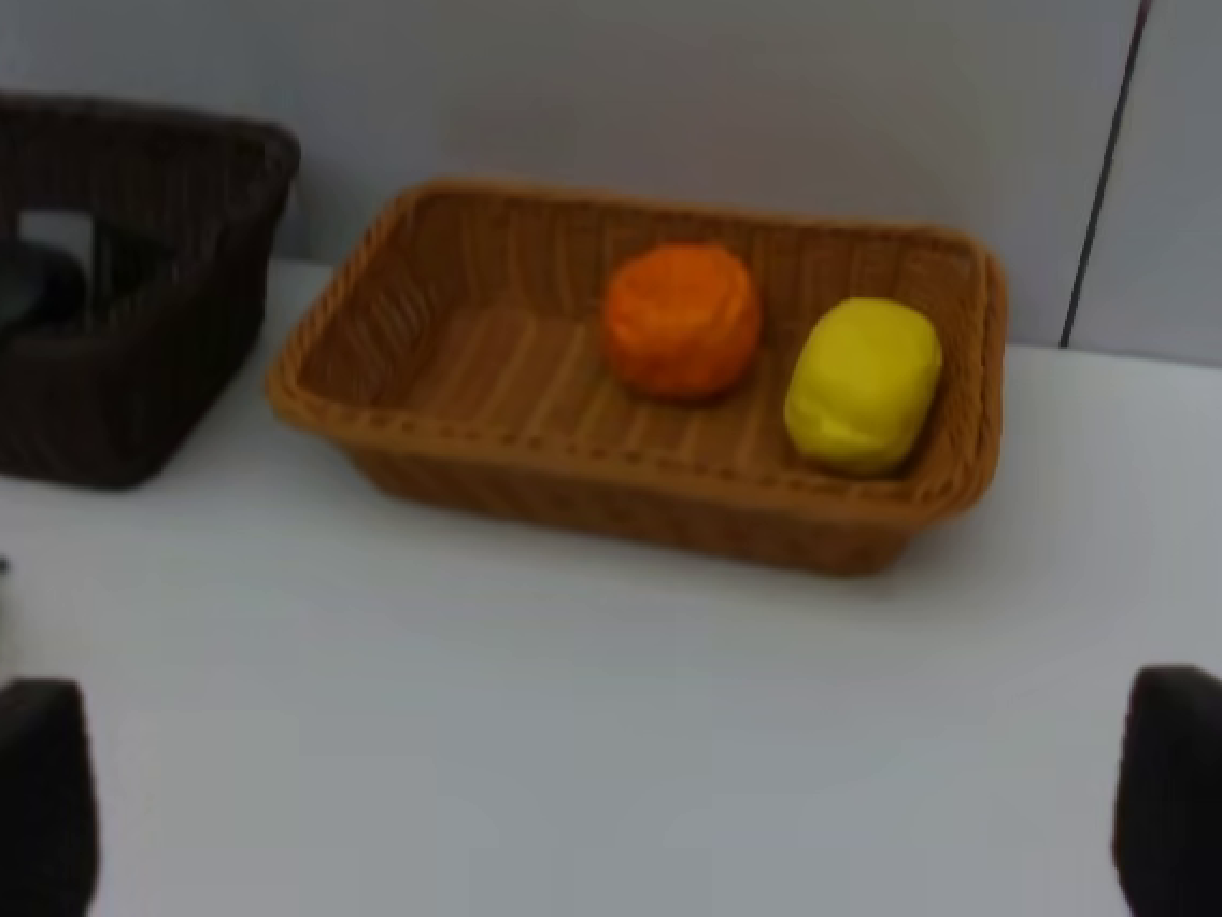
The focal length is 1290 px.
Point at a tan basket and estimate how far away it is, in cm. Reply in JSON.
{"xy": [448, 362], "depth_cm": 64.2}
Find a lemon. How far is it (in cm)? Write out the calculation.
Location: (868, 369)
Endpoints: (799, 358), (928, 410)
Size in pixels = sqrt((928 - 799)**2 + (410 - 358)**2) = 139 px
Real size ~ 5.7 cm
Distance = focal length * real size / size in pixels = 1290 * 5.7 / 139 = 52.9 cm
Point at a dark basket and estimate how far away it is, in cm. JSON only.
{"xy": [93, 401], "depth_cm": 53.8}
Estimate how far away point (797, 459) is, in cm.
56.8
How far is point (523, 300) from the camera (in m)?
0.670
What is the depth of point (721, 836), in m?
0.445
